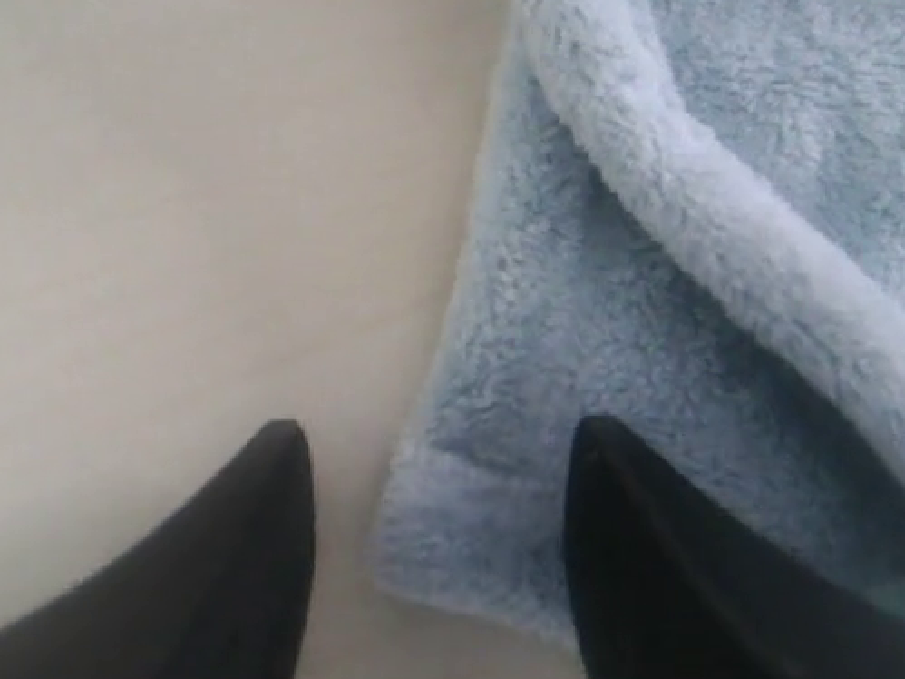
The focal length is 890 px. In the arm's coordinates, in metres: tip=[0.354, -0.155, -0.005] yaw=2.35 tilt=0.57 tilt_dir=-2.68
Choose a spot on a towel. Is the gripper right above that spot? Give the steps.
Towel: pixel (742, 247)
Where the gripper would land: (444, 523)
Gap right in the picture ≈ 0.037 m
Gap up in the picture ≈ 0.038 m
Picture right, in the arm's axes = (cos(yaw), sin(yaw)) = (cos(2.35), sin(2.35)) = (-0.703, 0.711)
Picture up, in the arm's axes = (-sin(yaw), cos(yaw)) = (-0.711, -0.703)
Move = gap right × picture right + gap up × picture up = 0.037 × (-0.703, 0.711) + 0.038 × (-0.711, -0.703) = (-0.053, 0.000) m
Goal = tip + move = (0.354, -0.155) + (-0.053, 0.000) = (0.301, -0.155) m
Length of the move = √((-0.053)² + 0.000²) = 0.053 m
Lined up (within 0.02 m)? 0.053 ≥ 0.02, so no
